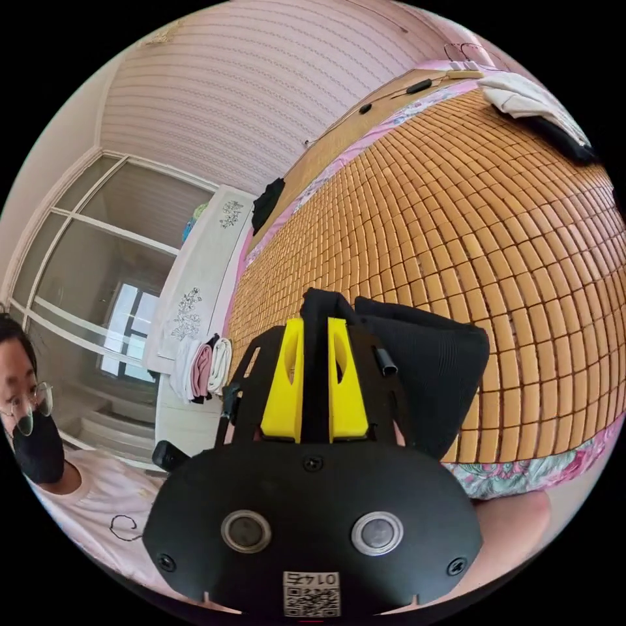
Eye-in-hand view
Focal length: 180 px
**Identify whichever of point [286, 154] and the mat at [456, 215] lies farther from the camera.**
I'd go with point [286, 154].

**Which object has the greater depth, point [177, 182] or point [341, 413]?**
Point [177, 182], it's more distant.

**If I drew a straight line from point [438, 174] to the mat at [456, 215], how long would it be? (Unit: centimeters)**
About 12.1 cm.

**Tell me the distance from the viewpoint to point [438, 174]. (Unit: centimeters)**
Its depth is about 22.9 cm.

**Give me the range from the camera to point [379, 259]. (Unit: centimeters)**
Depth: 30.2 cm.

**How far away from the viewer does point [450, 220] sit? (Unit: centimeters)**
I'd estimate 20.6 cm.

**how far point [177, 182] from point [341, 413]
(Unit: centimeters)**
roughly 229.4 cm

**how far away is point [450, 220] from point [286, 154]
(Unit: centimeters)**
Somewhere around 170.1 cm.

